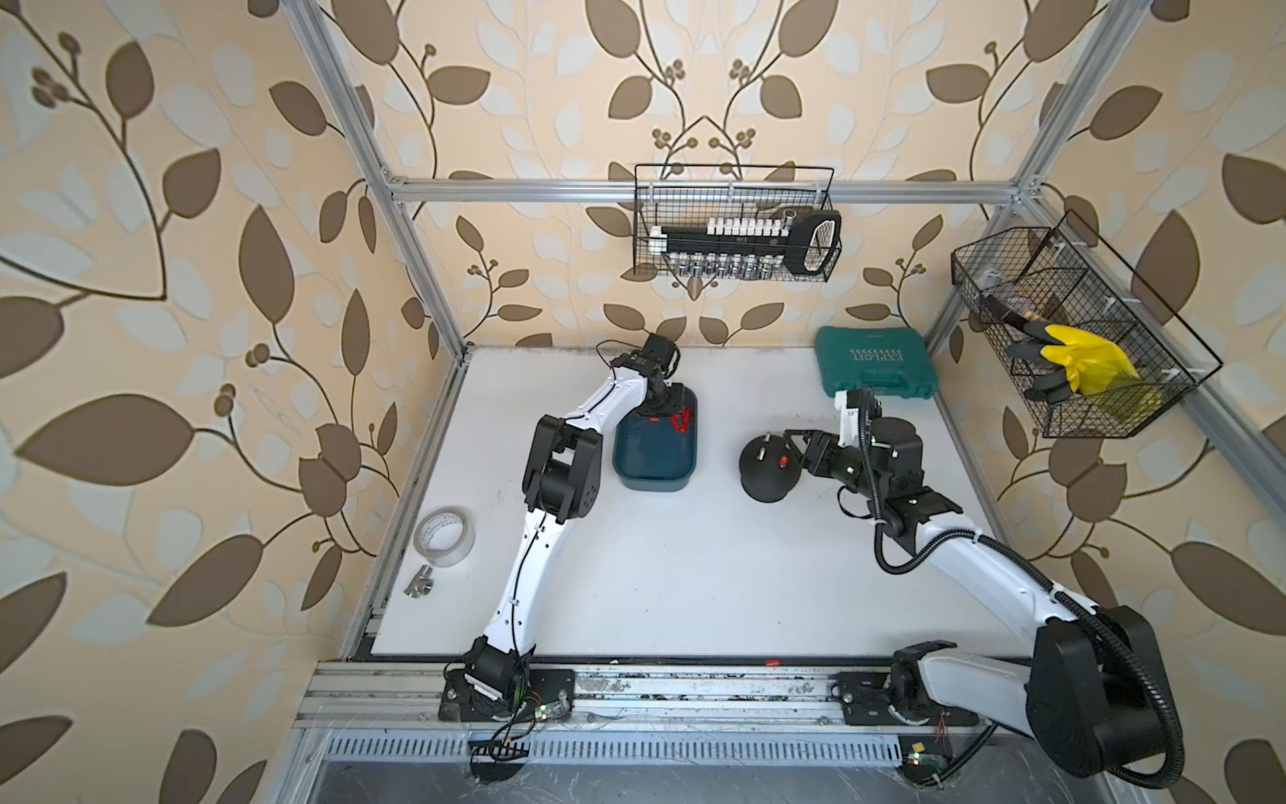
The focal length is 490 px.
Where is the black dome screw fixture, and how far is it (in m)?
(763, 468), 0.903 m
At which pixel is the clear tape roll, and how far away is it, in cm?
(445, 535), 92.4 cm
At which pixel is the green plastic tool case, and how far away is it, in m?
(889, 361), 1.137 m
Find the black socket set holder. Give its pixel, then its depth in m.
(751, 246), 0.860 m
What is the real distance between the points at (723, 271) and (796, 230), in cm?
14.2
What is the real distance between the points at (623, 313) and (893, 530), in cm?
77.3
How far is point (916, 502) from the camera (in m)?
0.636
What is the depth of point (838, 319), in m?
1.201
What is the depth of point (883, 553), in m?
0.610
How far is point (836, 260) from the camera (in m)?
0.868
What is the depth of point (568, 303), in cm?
115.7
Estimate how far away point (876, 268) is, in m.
1.096
